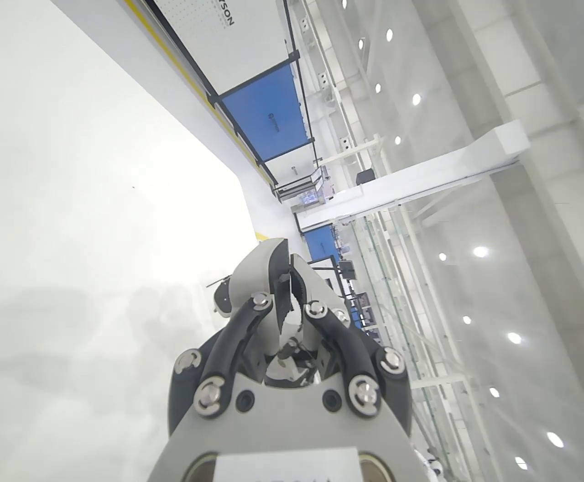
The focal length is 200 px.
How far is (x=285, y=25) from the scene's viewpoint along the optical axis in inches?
54.90

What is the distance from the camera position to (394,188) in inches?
110.54

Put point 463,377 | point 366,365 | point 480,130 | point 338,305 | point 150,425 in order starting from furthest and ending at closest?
point 463,377 > point 480,130 > point 150,425 > point 338,305 > point 366,365

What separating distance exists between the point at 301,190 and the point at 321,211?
478 mm

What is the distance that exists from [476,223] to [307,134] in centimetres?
271.1

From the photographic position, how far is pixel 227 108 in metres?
1.68

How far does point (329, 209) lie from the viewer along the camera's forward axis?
3.16m

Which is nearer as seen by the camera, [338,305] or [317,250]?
[338,305]

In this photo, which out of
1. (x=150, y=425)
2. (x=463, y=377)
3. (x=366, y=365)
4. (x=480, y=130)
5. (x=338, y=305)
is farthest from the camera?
(x=463, y=377)

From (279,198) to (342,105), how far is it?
2556mm

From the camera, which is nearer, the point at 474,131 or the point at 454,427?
the point at 474,131

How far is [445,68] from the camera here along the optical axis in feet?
9.01

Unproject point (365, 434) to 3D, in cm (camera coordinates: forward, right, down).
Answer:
(5.1, 2.0, 4.8)

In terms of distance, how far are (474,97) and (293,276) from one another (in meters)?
3.88

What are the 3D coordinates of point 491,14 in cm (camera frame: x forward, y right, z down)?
(224.8, 228.3, -254.5)

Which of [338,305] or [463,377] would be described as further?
[463,377]

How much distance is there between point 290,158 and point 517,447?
533.4cm

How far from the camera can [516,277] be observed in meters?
2.53

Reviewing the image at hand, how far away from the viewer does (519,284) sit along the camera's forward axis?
8.249ft

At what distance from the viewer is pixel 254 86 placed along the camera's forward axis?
1560 millimetres

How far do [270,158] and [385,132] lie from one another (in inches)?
109.24

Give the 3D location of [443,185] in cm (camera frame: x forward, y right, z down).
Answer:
(260.4, 203.4, -75.4)

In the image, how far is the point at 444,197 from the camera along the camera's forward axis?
323.2 cm
